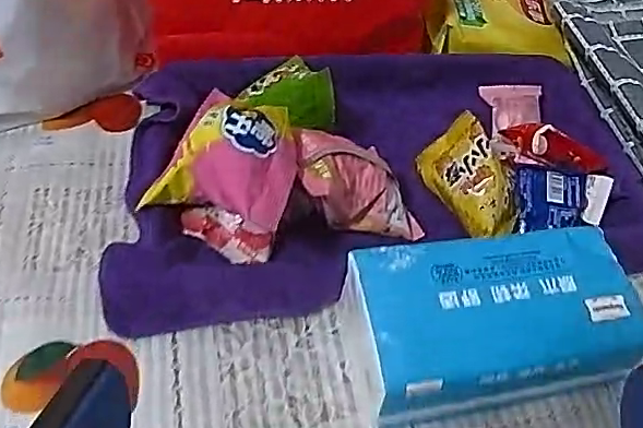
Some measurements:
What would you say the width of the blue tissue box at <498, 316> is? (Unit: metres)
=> 0.089
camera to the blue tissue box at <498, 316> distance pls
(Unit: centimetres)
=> 33.4
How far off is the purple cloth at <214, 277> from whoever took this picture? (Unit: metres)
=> 0.363
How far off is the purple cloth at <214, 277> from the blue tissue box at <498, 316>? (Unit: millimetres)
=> 156
